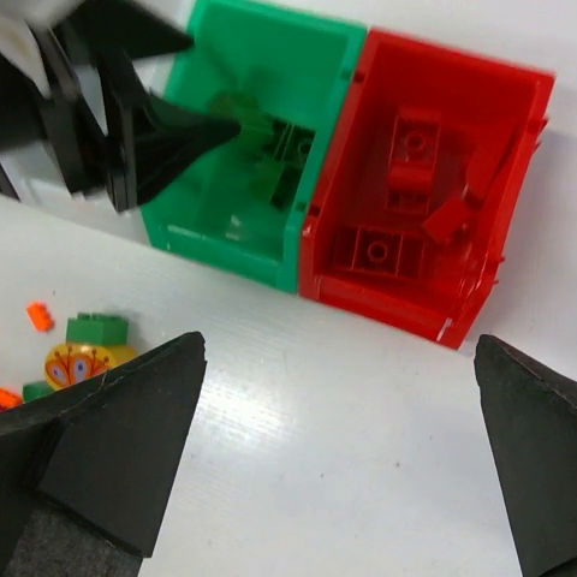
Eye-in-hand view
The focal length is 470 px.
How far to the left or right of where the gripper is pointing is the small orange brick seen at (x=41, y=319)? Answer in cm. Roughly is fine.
It's 26 cm to the left.
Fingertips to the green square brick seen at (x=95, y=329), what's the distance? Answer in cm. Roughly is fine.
That's about 29 cm.
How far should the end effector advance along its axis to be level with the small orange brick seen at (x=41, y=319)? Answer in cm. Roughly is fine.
Roughly 15 cm ahead of the tips.
